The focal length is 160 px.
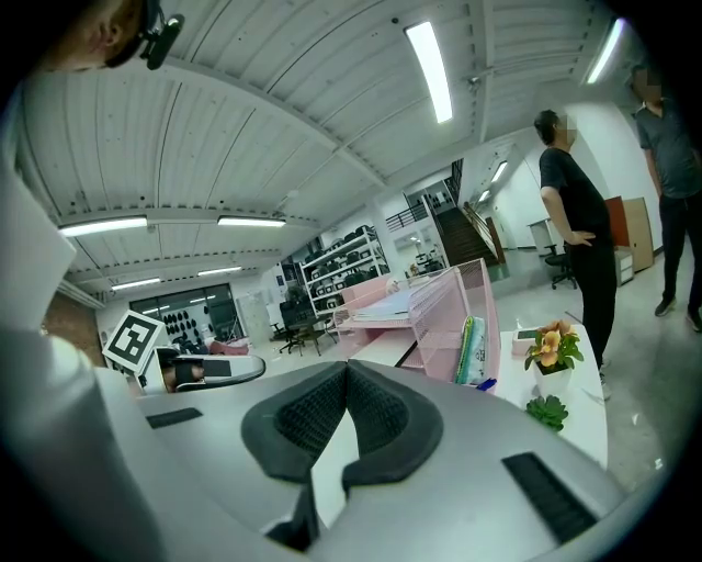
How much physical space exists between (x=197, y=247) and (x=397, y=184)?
439.5 cm

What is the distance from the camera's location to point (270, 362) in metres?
3.056

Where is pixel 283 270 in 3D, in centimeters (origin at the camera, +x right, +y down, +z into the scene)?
(-198.2, -19.1, 479.0)

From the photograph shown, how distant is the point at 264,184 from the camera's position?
2.144 metres

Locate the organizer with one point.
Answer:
[465, 288]

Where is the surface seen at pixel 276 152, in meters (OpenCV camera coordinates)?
(-0.890, -1.536, 1.659)

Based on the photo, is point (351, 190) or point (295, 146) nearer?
point (295, 146)

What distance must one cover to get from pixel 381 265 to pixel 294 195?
6.124 feet

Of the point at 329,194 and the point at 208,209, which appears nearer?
the point at 208,209

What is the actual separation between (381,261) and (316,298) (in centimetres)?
184.7

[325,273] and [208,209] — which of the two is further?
[325,273]

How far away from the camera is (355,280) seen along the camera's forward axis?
3272 mm

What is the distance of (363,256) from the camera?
317.5 centimetres

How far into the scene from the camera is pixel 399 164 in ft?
8.567

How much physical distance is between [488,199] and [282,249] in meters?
6.123

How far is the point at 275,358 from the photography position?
322.9 centimetres

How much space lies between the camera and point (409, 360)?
0.279 metres

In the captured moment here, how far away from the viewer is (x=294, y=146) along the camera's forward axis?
167.9 cm
